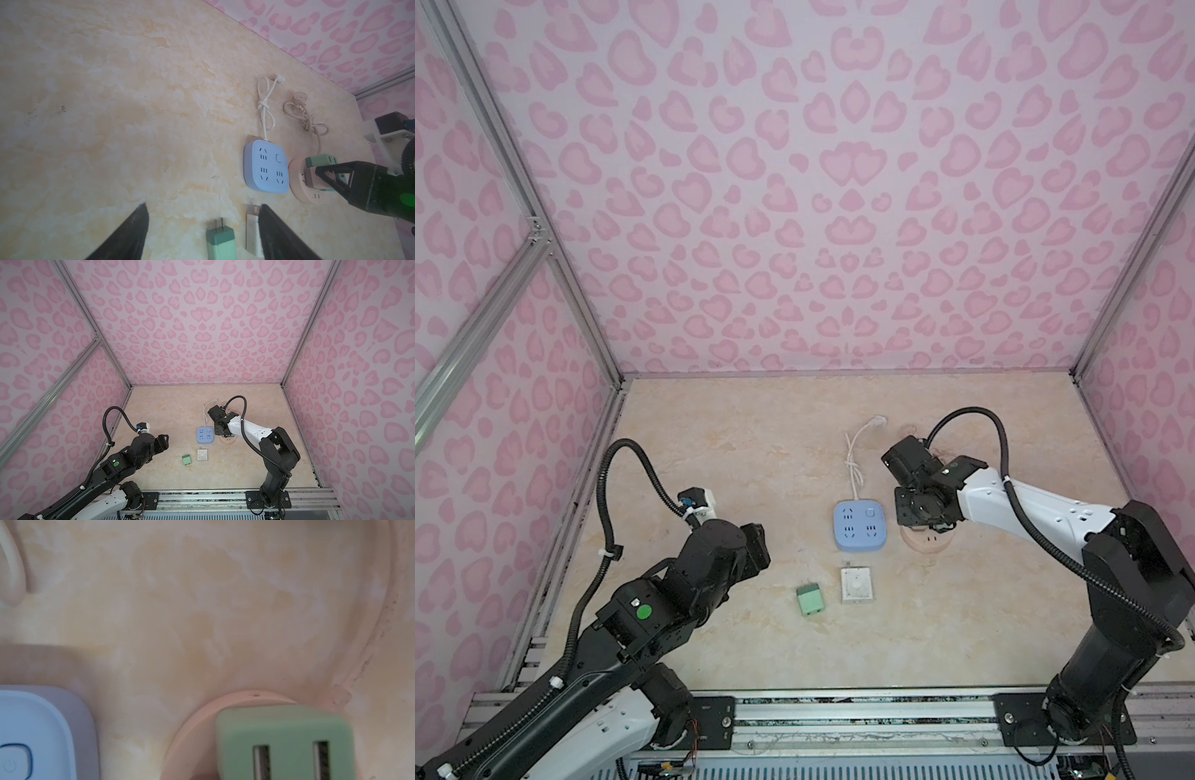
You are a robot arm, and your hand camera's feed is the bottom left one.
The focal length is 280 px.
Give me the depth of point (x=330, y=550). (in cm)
16
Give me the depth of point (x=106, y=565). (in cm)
15
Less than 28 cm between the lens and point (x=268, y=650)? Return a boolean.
true
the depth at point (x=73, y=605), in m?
0.15
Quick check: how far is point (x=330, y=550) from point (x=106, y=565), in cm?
12
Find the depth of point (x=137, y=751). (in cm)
15
